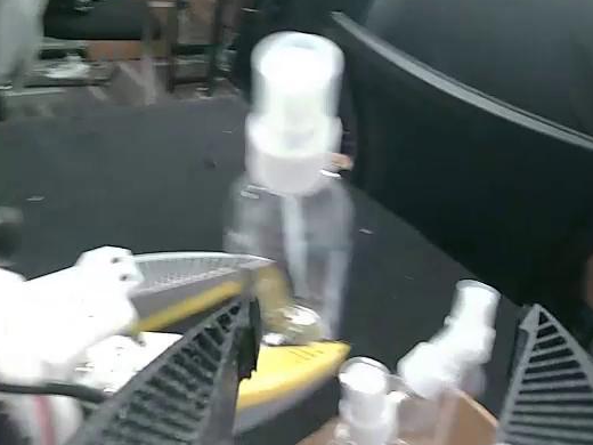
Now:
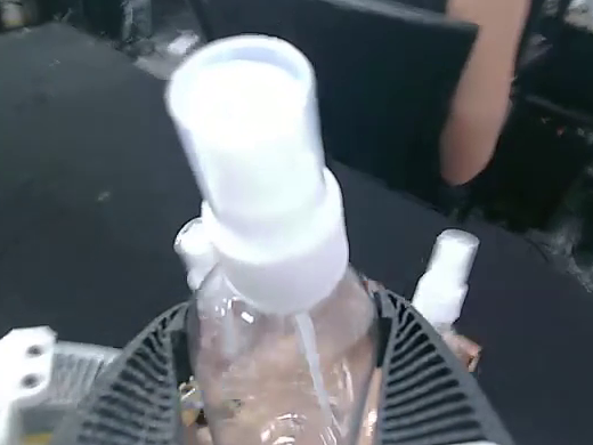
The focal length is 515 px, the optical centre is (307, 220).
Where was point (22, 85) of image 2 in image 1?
[196, 148]
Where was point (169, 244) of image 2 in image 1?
hidden
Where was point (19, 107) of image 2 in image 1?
[191, 169]
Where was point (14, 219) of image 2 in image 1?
hidden
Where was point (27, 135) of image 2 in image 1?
[193, 196]
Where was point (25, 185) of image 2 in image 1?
[184, 245]
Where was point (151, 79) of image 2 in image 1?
hidden
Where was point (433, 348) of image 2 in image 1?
on the gripper
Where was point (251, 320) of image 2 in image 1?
moved
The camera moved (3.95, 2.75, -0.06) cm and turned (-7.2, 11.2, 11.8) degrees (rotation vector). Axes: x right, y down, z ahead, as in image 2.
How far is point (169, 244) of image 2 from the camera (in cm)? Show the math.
In image 1: hidden, so can't triangulate
Depth by eye ≈ 41.6 cm
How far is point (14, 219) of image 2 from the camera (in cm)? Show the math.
In image 1: hidden, so can't triangulate
Depth by eye ≈ 41.0 cm
